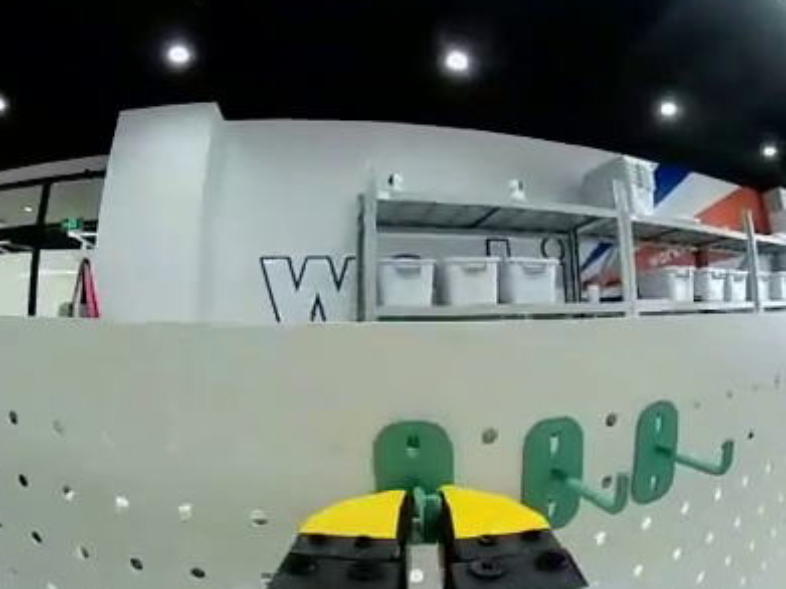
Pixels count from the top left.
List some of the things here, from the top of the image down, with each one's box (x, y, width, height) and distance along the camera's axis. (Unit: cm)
white storage bin: [581, 155, 74, 62], 252.2 cm
grey metal shelf: [376, 195, 241, 40], 229.1 cm
white storage bin: [499, 257, 62, 49], 216.2 cm
white storage bin: [438, 257, 61, 49], 212.8 cm
white storage bin: [378, 257, 58, 51], 208.2 cm
white storage bin: [637, 267, 59, 35], 252.8 cm
white storage bin: [694, 267, 34, 35], 247.1 cm
white storage bin: [722, 269, 26, 35], 263.9 cm

